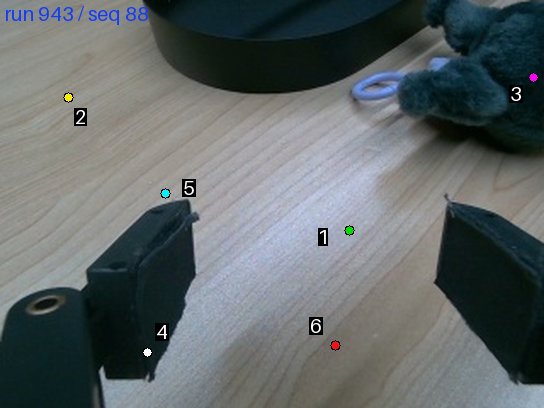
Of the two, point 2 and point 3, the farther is point 2.
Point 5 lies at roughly 161 mm from the camera.
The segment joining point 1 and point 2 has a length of 166 mm.
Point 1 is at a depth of 145 mm.
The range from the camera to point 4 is 72 mm.
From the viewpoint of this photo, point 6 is 120 mm away.
